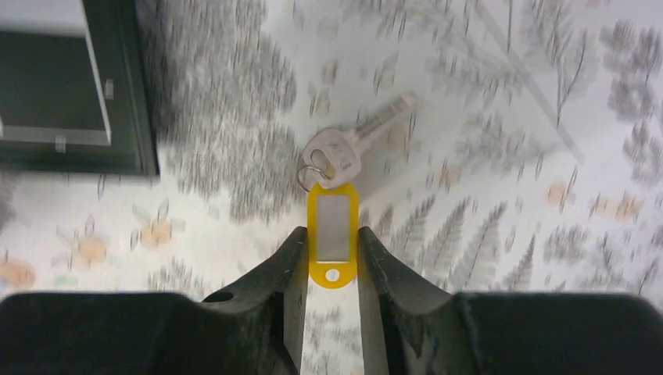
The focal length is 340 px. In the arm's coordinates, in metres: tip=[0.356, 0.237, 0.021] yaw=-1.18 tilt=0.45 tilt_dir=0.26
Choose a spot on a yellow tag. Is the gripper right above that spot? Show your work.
Yellow tag: at (332, 205)
Spot straight below the gripper: (332, 228)
Gap right in the image ~ 0.000 m
Gap up in the image ~ 0.011 m
Image right, in the arm's axes = (cos(yaw), sin(yaw)) = (cos(-1.18), sin(-1.18)) = (0.381, -0.925)
Image up, in the arm's axes = (-sin(yaw), cos(yaw)) = (0.925, 0.381)
Move = gap right * image right + gap up * image up = 0.000 * (0.381, -0.925) + 0.011 * (0.925, 0.381) = (0.010, 0.004) m
New position = tip + move = (0.356, 0.237) + (0.010, 0.004) = (0.366, 0.241) m
Length of the move = sqrt(0.010**2 + 0.004**2) = 0.011 m
Lined up (within 0.02 m)? 0.011 < 0.02, so yes
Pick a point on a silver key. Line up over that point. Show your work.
Silver key: at (342, 146)
Spot straight below the gripper: (332, 228)
Gap right in the image ~ 0.005 m
Gap up in the image ~ 0.037 m
Image right, in the arm's axes = (cos(yaw), sin(yaw)) = (cos(-1.18), sin(-1.18)) = (0.381, -0.925)
Image up, in the arm's axes = (-sin(yaw), cos(yaw)) = (0.925, 0.381)
Move = gap right * image right + gap up * image up = 0.005 * (0.381, -0.925) + 0.037 * (0.925, 0.381) = (0.036, 0.009) m
New position = tip + move = (0.356, 0.237) + (0.036, 0.009) = (0.392, 0.246) m
Length of the move = sqrt(0.036**2 + 0.009**2) = 0.037 m
Lined up before moving (within 0.02 m)? 0.037 >= 0.02, so no
